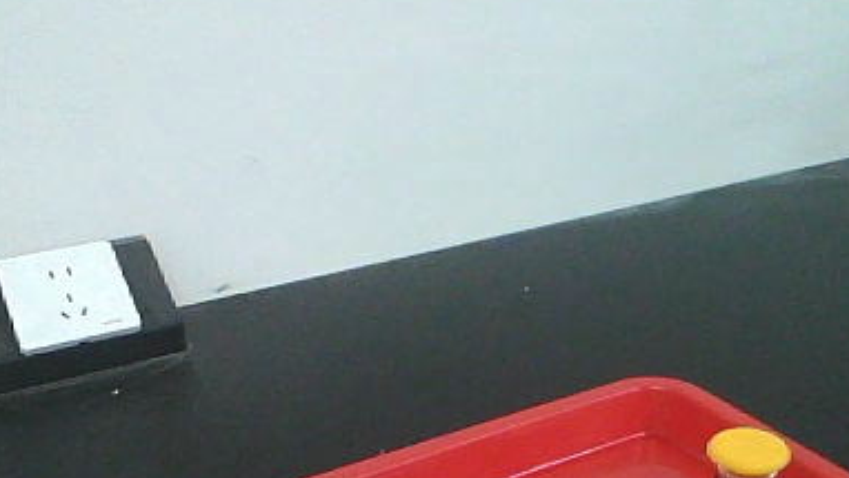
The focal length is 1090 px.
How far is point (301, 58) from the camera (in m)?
0.886
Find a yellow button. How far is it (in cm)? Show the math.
Location: (743, 450)
Endpoints: (707, 452), (790, 452)
Size in pixels = 790 − 707 = 83 px
Real size ≈ 3.9 cm
Depth = focal length × real size ÷ size in pixels = 1090 × 3.9 ÷ 83 = 51.2 cm
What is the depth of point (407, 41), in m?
0.925
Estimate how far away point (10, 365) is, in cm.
77.4
